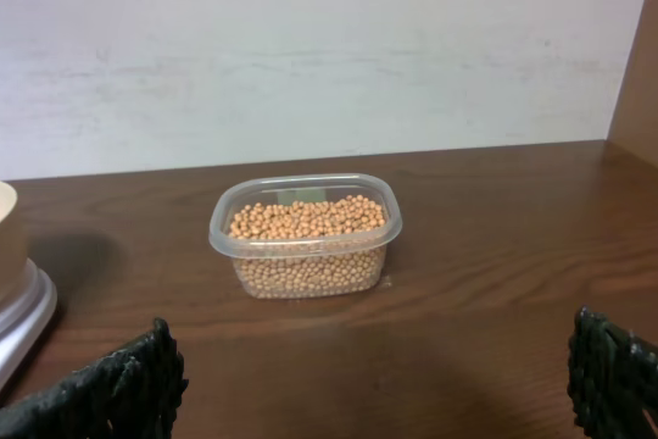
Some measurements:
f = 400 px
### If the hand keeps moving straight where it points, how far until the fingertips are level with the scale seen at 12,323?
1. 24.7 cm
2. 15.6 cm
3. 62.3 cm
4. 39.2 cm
2

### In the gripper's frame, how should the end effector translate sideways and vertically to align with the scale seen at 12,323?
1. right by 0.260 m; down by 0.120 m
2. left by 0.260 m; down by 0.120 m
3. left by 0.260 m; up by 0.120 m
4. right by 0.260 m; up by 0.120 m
2

